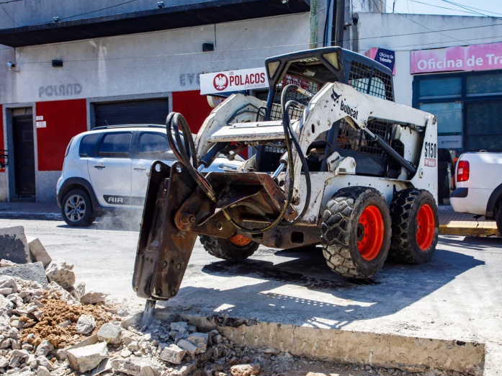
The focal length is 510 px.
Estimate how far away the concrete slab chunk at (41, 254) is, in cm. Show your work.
Endpoints: (29, 239), (46, 266)
Physical size ≈ 31.5 cm
Size in the image = √((46 − 29)² + (266 − 239)²) = 32 px
Distance from the camera = focal length × physical size ÷ size in the image = 510 × 31.5 ÷ 32 = 502.0 cm
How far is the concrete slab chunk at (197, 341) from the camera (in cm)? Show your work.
Endpoints: (197, 332), (197, 354)
Physical size ≈ 16.2 cm
Size in the image = 354 − 332 = 22 px
Distance from the camera = focal length × physical size ÷ size in the image = 510 × 16.2 ÷ 22 = 375.5 cm
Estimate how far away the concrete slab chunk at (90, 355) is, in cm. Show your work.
Endpoints: (68, 362), (108, 353)
Physical size ≈ 26.8 cm
Size in the image = √((108 − 68)² + (362 − 353)²) = 41 px
Distance from the camera = focal length × physical size ÷ size in the image = 510 × 26.8 ÷ 41 = 333.4 cm
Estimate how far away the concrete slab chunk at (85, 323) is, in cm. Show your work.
Endpoints: (85, 314), (85, 335)
Physical size ≈ 15.1 cm
Size in the image = 335 − 314 = 21 px
Distance from the camera = focal length × physical size ÷ size in the image = 510 × 15.1 ÷ 21 = 366.7 cm
